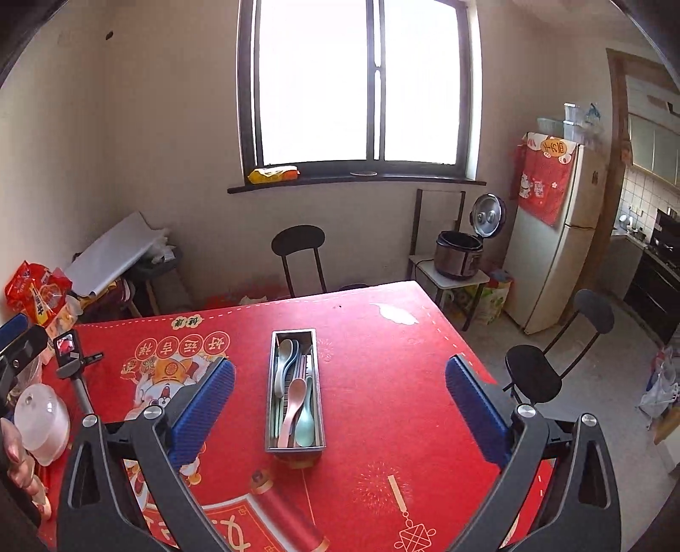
**i need the depth for point (341, 409)
Answer in feet.**
1.5 ft.

**i need the depth for point (445, 170)
Answer in feet.**
5.1 ft.

**i need the depth for point (398, 176)
Answer in feet.**
4.4 ft.

**i need the depth for point (505, 132)
Answer in feet.**
4.3 ft.

**i need the depth for point (151, 246)
Answer in feet.**
3.3 ft.

